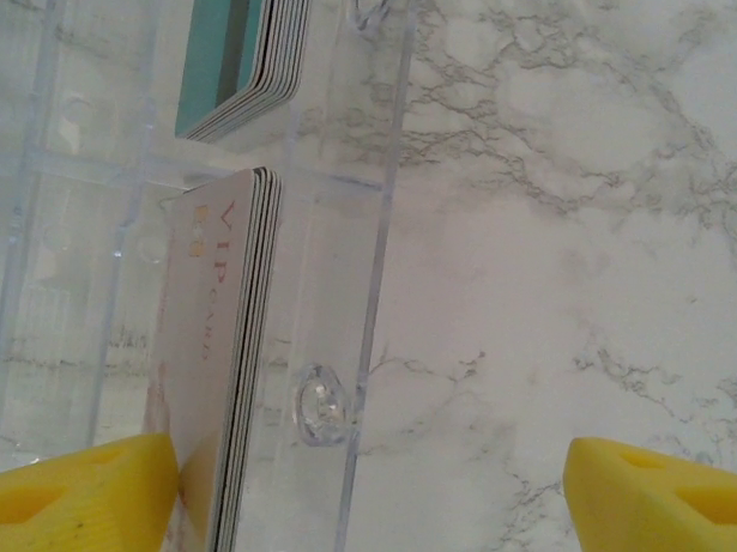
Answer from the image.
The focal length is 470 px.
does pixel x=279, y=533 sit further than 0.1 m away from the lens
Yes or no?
Yes.
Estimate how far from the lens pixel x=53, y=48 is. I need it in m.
0.152 m.
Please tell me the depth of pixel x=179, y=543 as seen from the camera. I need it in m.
0.090 m.
